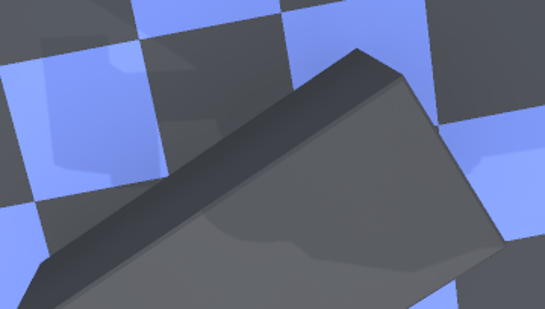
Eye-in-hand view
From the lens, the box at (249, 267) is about 6.6 in away.
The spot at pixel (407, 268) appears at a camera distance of 6.7 in.
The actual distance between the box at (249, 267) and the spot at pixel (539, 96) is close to 4.0 in.
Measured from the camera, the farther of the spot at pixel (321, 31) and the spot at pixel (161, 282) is the spot at pixel (321, 31).
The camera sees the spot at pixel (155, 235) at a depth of 6.7 in.
